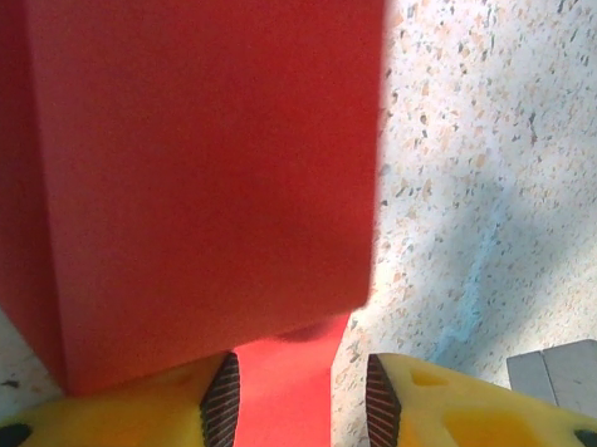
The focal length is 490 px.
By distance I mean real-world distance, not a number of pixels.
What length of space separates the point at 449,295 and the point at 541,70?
0.233 ft

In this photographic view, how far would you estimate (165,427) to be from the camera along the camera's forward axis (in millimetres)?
64

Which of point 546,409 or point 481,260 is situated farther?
point 481,260

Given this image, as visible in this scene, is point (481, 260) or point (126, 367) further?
point (481, 260)

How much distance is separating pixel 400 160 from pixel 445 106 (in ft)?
0.059

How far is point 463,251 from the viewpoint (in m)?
0.147

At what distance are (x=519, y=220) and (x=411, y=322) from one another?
2.34 inches

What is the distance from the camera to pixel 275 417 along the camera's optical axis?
11.0cm

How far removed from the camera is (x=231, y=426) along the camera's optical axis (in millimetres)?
95

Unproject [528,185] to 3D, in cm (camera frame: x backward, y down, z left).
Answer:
(-16.2, -1.3, -7.6)

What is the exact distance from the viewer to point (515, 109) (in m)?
0.136

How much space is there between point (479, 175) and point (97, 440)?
113 mm

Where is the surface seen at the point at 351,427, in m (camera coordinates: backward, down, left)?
(-0.140, 0.057, -0.015)

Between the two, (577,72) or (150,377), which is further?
(577,72)

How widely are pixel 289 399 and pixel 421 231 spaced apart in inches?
2.05

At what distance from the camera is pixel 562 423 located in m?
0.064

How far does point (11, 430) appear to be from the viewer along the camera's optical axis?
63 mm

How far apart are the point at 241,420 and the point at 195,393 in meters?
0.034

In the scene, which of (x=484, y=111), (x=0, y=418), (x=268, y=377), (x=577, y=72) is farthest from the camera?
(x=577, y=72)

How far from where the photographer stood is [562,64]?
14.6cm

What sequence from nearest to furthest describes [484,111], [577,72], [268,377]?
[268,377] → [484,111] → [577,72]

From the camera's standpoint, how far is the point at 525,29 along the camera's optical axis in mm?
123

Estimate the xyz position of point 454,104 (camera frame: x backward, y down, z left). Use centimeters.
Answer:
(-11.4, -2.8, -3.7)
